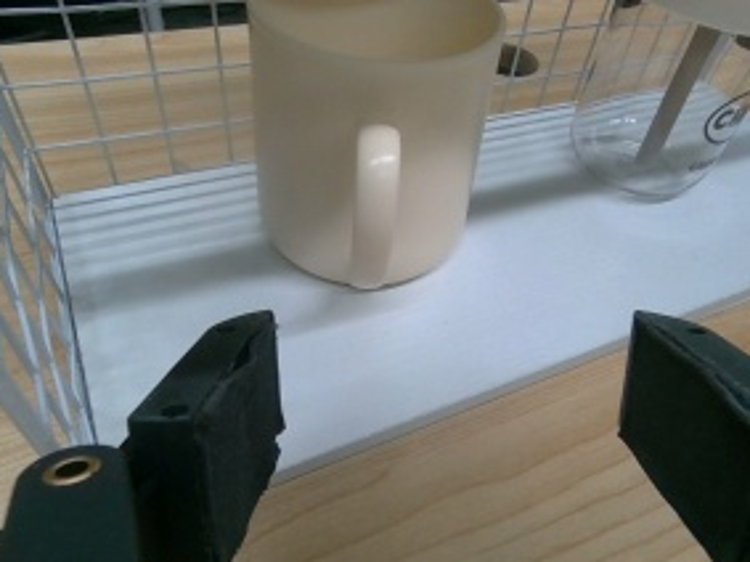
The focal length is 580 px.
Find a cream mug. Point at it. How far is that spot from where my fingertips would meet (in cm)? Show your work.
Where the fingertips would meet: at (444, 356), depth ≈ 11.4 cm
Cream mug: at (372, 67), depth ≈ 15.8 cm
Ahead = object depth - fingertip depth = 15.8 - 11.4 = 4.4 cm
Right of the fingertips ≈ -1.6 cm
Down from the fingertips ≈ -7.7 cm
Straight-line distance = √(ahead² + right² + down²) = √(4.4² + (-1.6)² + (-7.7)²) = 9.0 cm
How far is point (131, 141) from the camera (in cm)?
29.0
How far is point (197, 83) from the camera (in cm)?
33.2
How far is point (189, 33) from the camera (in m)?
0.364
